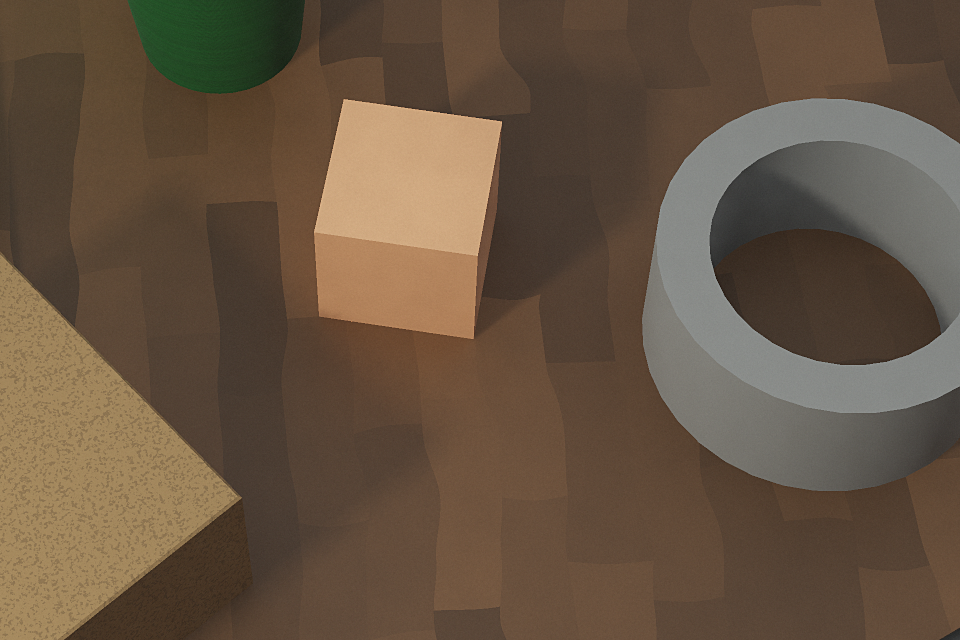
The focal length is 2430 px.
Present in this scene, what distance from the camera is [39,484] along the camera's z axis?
0.64 metres

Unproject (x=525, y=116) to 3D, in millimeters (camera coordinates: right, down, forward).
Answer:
(15, -65, 774)

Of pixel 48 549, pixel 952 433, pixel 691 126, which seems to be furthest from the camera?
pixel 691 126

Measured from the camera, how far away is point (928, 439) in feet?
2.28

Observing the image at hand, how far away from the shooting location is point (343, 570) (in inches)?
27.25

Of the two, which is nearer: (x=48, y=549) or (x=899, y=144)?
(x=48, y=549)

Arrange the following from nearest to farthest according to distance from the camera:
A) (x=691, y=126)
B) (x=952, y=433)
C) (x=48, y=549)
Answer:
(x=48, y=549) < (x=952, y=433) < (x=691, y=126)

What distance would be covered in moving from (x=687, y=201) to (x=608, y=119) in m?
0.08

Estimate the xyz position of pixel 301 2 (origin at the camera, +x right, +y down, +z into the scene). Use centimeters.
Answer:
(-5.6, -10.0, 76.2)

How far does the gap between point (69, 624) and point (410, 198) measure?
0.16 m

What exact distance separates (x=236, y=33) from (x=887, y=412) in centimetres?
23.1

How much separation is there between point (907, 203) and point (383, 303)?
16.0 cm

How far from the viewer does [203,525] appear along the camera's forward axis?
2.088 ft

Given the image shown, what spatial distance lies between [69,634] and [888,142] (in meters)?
0.28

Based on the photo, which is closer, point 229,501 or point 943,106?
point 229,501

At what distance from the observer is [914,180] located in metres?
0.72

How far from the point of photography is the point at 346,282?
71.5 centimetres

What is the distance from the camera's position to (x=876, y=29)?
79.6 centimetres

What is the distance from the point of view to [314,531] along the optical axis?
698mm

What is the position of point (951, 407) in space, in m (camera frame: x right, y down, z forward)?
(0.133, 0.025, 0.684)

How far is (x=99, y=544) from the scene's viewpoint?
633mm

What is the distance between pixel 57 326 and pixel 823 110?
23.3 cm
